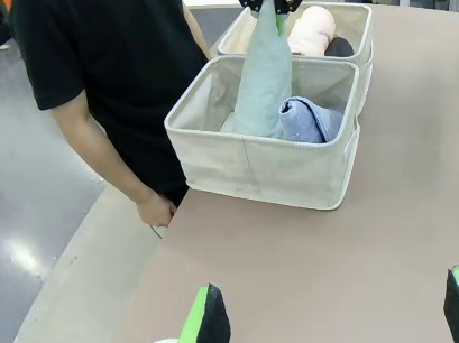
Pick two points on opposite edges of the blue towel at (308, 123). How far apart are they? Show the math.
True span ~ 5.6 cm
Opposite edges: (304, 141), (314, 103)
Span in the image = sqrt((314 - 304)**2 + (141 - 103)**2) = 39 px
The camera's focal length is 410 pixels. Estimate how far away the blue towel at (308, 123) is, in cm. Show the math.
Depth = focal length * true span / span in the image = 410 * 5.6 / 39 = 58.9 cm
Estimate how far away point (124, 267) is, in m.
1.633
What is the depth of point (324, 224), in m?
0.630
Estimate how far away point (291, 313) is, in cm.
53.6
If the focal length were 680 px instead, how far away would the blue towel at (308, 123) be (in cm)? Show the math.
Depth = focal length * true span / span in the image = 680 * 5.6 / 39 = 97.6 cm
